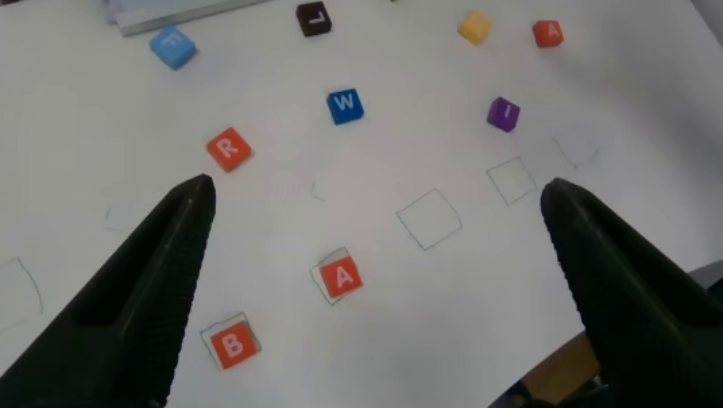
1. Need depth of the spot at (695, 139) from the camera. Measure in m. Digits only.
0.615
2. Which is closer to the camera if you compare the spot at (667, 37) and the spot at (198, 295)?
spot at (198, 295)
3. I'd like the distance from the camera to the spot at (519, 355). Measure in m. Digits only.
0.449
